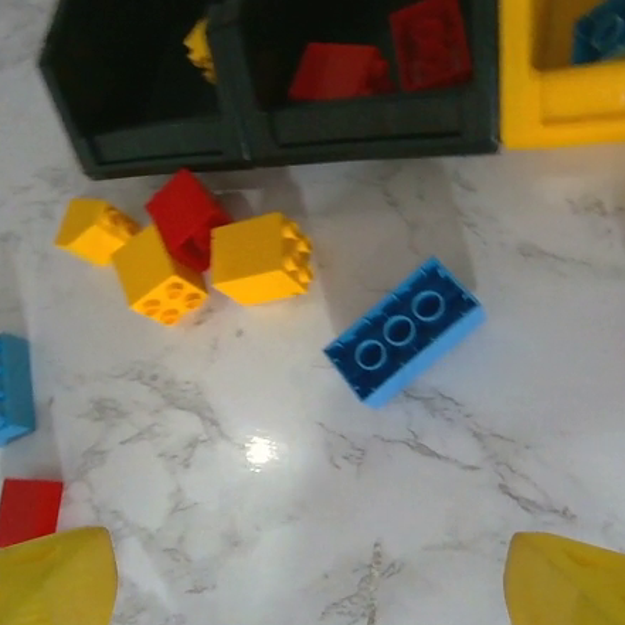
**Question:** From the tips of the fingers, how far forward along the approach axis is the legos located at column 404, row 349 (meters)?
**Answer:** 0.148

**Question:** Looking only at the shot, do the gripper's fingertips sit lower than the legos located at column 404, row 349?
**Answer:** yes

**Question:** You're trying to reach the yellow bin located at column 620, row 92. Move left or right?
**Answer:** right

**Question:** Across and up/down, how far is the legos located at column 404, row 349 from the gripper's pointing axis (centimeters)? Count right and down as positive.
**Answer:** (4.0, 3.0)

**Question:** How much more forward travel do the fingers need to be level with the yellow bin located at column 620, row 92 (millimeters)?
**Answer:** 159

